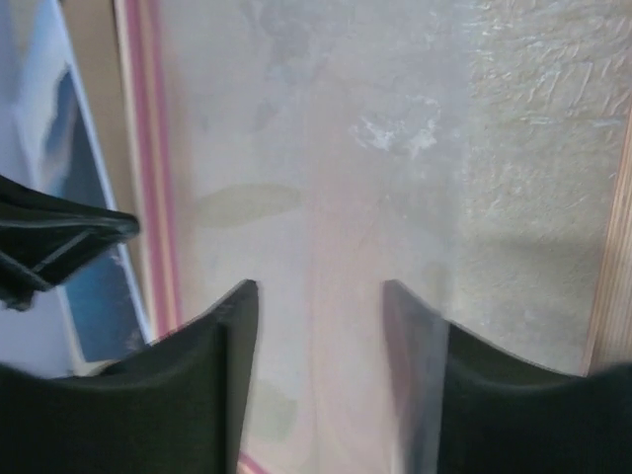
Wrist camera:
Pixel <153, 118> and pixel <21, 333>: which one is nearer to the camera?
Pixel <153, 118>.
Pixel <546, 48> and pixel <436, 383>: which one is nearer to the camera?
Pixel <436, 383>.
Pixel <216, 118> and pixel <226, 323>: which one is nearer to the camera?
Pixel <226, 323>.
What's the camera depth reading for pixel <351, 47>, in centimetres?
19.2 cm.
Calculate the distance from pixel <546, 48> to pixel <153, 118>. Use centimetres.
27.9 cm.
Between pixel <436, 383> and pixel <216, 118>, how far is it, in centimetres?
23.1 cm.
